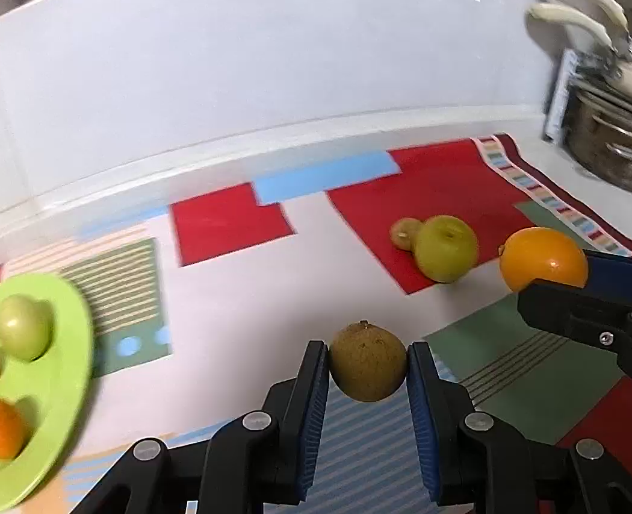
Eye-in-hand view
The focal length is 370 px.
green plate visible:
YES
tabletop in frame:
YES
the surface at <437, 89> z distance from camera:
0.41 meters
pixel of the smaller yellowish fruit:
<406, 233>
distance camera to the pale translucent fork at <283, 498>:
not found
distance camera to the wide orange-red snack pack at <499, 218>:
not in the image
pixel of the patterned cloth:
<227, 307>
